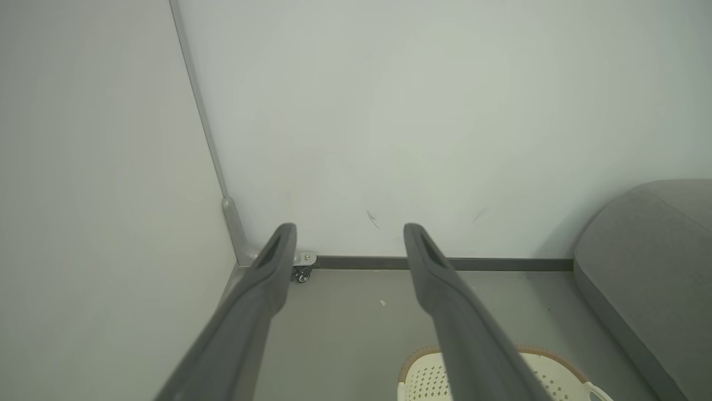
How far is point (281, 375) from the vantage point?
0.537m

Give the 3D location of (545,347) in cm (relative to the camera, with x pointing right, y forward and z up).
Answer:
(43.2, 60.1, -30.6)

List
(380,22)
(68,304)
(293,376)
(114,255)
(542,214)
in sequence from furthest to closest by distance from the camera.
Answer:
(542,214) → (293,376) → (380,22) → (114,255) → (68,304)

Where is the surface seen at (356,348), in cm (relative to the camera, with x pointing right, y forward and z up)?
(-0.3, 59.0, -29.7)

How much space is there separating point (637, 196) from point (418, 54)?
0.539m

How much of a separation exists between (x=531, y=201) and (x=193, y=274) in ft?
2.490

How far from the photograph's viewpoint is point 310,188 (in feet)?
2.081

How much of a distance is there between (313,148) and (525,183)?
0.491 m

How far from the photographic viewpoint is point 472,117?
536 millimetres

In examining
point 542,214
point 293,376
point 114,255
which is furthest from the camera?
point 542,214

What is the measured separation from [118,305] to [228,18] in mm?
478

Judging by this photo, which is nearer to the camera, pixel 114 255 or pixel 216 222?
pixel 114 255

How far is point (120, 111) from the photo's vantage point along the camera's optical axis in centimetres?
33.6

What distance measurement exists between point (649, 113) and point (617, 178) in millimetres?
150

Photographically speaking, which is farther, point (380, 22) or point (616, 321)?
point (616, 321)

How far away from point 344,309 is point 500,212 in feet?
1.498

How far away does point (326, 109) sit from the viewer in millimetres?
532

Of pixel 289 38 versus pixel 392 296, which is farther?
pixel 392 296

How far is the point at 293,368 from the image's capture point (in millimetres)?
549

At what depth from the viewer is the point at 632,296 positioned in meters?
0.507

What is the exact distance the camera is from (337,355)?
57.6 centimetres

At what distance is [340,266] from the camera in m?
0.772

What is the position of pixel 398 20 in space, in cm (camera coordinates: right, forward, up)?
(6.9, 44.7, 32.8)
